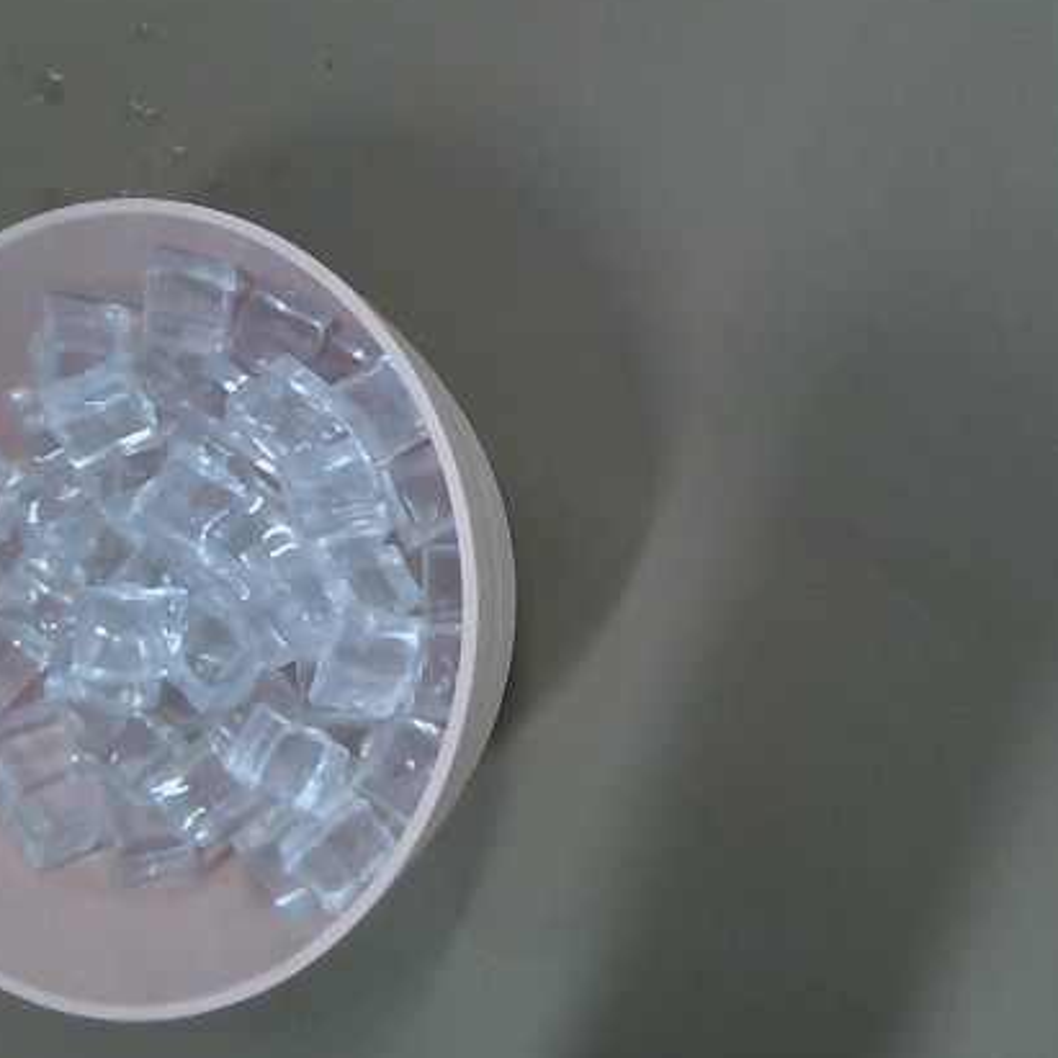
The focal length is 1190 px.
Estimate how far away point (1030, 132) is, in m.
0.33
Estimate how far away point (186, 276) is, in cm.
31.8
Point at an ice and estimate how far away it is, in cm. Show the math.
Pixel: (279, 323)
Edge pixels: (238, 312), (316, 351)
Span in the image = sqrt((316 - 238)**2 + (351 - 312)**2) = 87 px
Physical span ~ 2.4 cm
Depth = focal length * physical span / span in the image = 1190 * 2.4 / 87 = 32.8 cm
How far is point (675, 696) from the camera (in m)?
0.35
